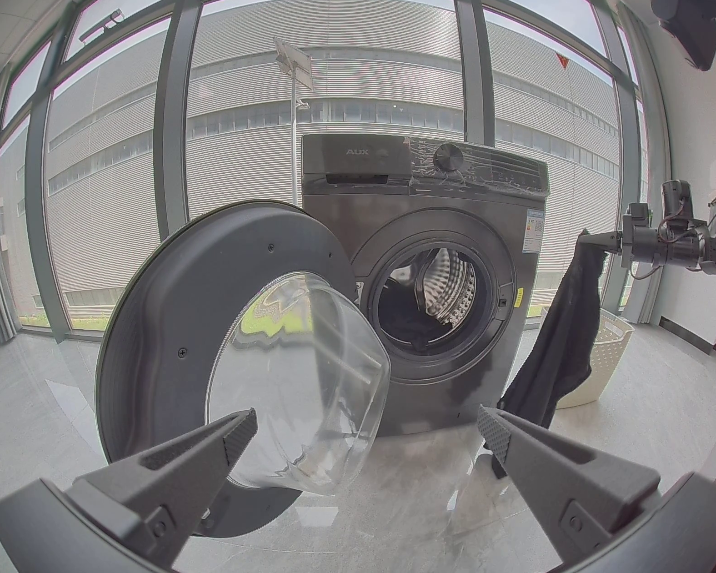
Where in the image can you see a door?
(x=227, y=354)
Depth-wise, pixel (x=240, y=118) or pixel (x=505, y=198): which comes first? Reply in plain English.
Comparing how far pixel (x=240, y=118) and pixel (x=505, y=198) are from the camera, the nearer is pixel (x=505, y=198).
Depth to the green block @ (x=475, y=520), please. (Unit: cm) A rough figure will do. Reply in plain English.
I can't tell, because I don't see any green block.
